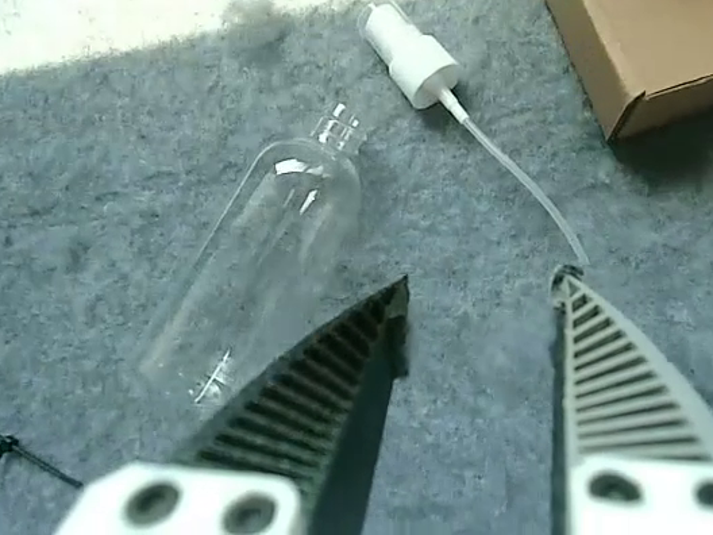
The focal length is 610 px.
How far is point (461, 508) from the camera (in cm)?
20.7
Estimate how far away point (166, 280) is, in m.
0.235
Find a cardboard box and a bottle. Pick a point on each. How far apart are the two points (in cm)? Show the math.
Cardboard box: pixel (674, 24), depth ≈ 23.1 cm
Bottle: pixel (242, 306), depth ≈ 23.0 cm
Offset in the image plane ≈ 19.4 cm
Depth offset = 23.1 − 23.0 = 0.1 cm
Distance = √(offset in the image plane² + depth offset²) = √(19.4² + 0.1²) = 19.4 cm
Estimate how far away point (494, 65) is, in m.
0.236
